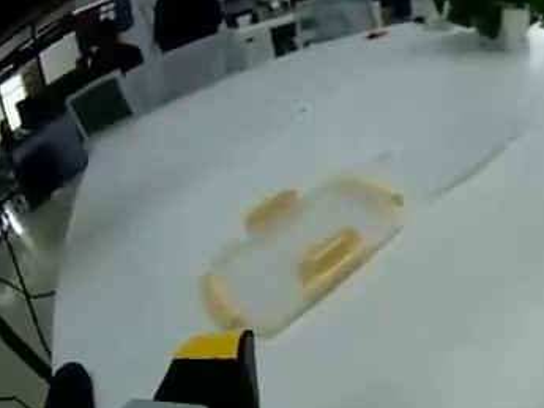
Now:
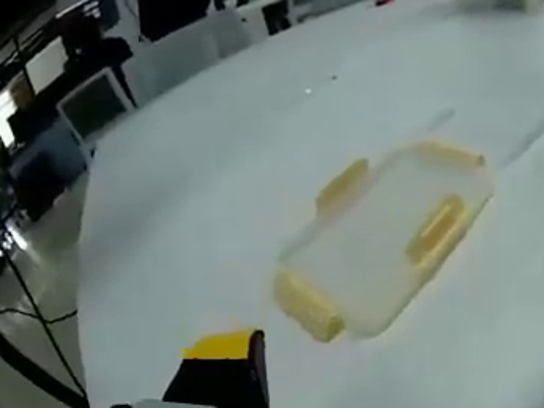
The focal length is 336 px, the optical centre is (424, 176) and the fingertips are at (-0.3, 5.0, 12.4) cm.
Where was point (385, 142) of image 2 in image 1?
[325, 174]
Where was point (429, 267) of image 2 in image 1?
[319, 288]
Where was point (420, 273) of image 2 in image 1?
[310, 293]
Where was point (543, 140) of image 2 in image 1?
[467, 184]
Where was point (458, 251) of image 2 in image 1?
[353, 277]
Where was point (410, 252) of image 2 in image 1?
[301, 274]
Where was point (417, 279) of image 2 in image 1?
[308, 297]
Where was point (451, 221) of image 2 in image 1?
[346, 250]
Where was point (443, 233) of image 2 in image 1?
[336, 261]
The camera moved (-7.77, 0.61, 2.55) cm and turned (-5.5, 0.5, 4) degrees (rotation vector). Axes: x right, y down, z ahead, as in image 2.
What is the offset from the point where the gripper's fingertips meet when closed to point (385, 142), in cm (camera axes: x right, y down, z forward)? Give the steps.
Same point in image 1: (325, 174)
Lens distortion: small
Without the rotation = (325, 174) rotated by (5.5, -0.5, -4) degrees = (320, 149)
Parallax in x = 320 − 385 = -65 px
Pixels from centre = 320 − 424 = -104 px
Depth = (focal length × move right − pixels from centre × move ahead) ÷ parallax = (336 × (-7.77) − (-104) × 2.55) ÷ (-65) = (-2610.72 − (-265.2)) ÷ (-65) = -2345.52 ÷ (-65) = 36.1 cm
Right of the camera = (x − centre x) × depth ÷ focal length = (385 − 424) × 36.1 ÷ 336 = -4.2 cm
Down from the camera = (y − centre y) × depth ÷ focal length = (142 − 176) × 36.1 ÷ 336 = -3.7 cm
Offset = (right, down, depth) − fingertips = (-4.2, -3.7, 36.1) − (-0.3, 5.0, 12.4) = (-3.9, -8.7, 23.7) cm
Between the fingers? no
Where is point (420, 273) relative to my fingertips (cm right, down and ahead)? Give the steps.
Same point in image 1: (310, 293)
Lens distortion: too large to triangulate
Depth ≈ 21.3 cm
Right of the camera ≈ -0.3 cm
Down from the camera ≈ 6.3 cm
Offset = (right, down, depth) − fingertips = (-0.3, 6.3, 21.3) − (-0.3, 5.0, 12.4) = (0.0, 1.3, 8.9) cm
Between the fingers? no
